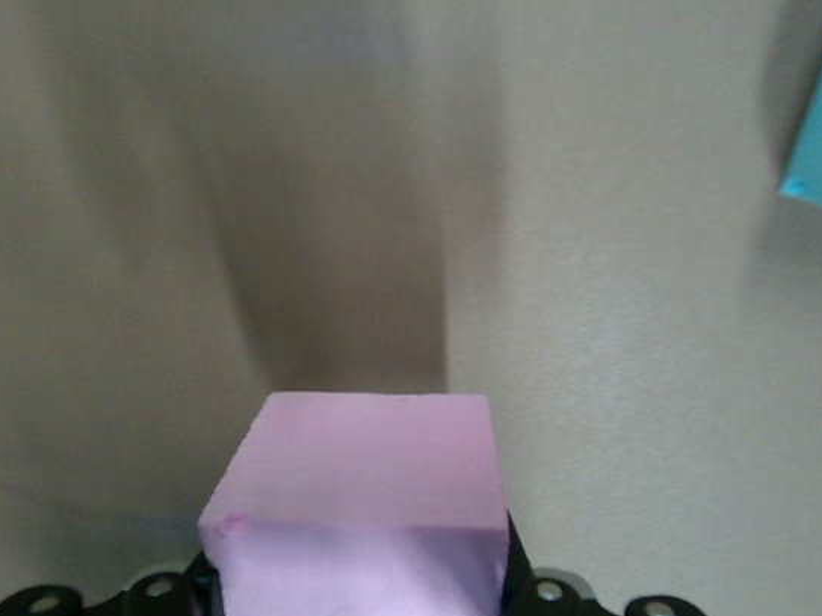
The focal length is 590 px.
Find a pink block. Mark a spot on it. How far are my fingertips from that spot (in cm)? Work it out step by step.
Where the fingertips would meet: pixel (372, 552), depth ≈ 16.4 cm
Pink block: pixel (355, 536), depth ≈ 11.6 cm
Ahead = object depth − fingertip depth = 11.6 − 16.4 = -4.8 cm
Right of the fingertips ≈ 0.0 cm
Down from the fingertips ≈ -2.1 cm
Total distance = √(ahead² + right² + down²) = √((-4.8)² + 0.0² + (-2.1)²) = 5.2 cm
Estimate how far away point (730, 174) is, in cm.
18.5
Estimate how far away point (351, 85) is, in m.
0.185
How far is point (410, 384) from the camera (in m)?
0.223
